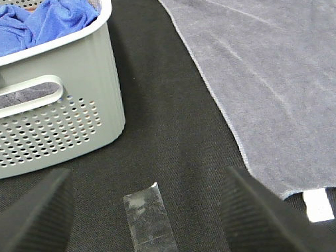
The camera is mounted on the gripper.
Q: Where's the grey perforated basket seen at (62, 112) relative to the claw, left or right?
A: Going by the photo, left.
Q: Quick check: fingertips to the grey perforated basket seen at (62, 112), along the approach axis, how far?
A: About 23.2 centimetres.
